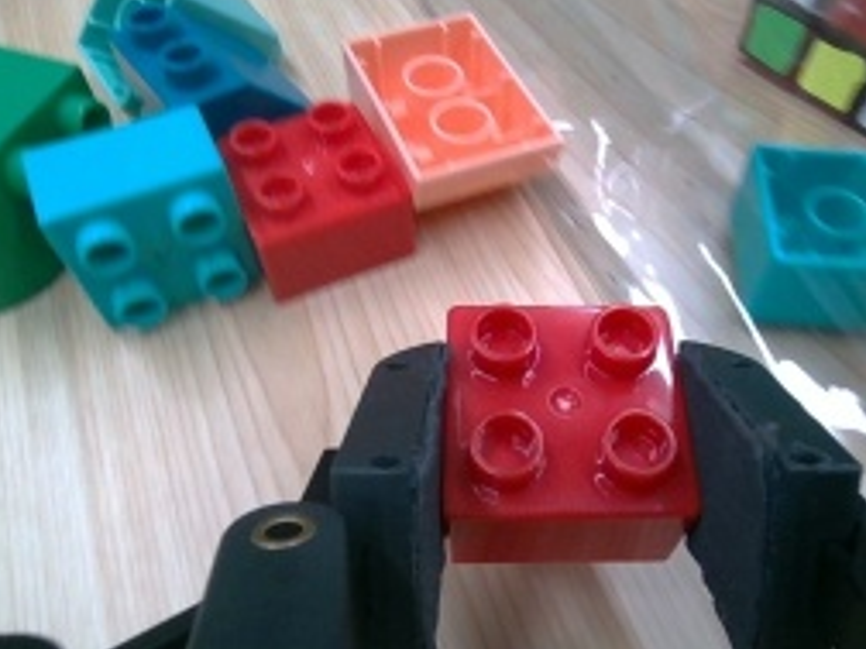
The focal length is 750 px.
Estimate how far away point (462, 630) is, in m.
0.12
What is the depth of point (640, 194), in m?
0.18
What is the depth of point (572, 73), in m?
0.20
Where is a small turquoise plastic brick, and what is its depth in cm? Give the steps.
Pixel: (836, 255)
Opposite edges: (838, 152), (838, 327)
Span in the image = 327 - 152 = 175 px
Real span ≈ 3.6 cm
Distance from the camera = focal length * real span / span in the image = 750 * 3.6 / 175 = 15.4 cm
